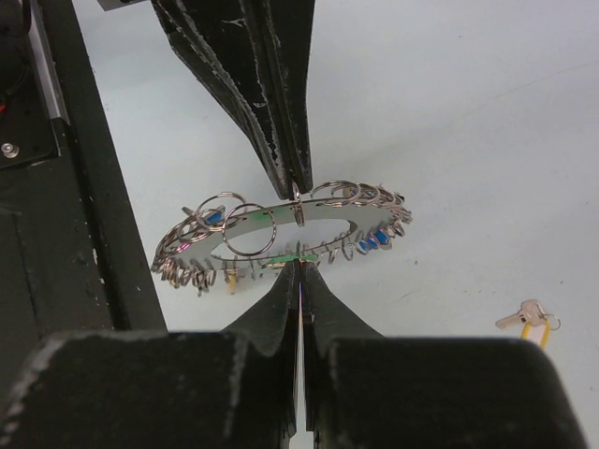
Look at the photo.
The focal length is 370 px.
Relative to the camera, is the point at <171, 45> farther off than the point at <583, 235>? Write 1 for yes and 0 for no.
0
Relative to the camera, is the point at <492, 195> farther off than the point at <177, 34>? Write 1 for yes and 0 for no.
1
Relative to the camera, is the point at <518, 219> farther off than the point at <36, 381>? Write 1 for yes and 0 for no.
1
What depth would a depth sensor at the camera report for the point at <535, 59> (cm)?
It's roughly 45.3 centimeters from the lens.
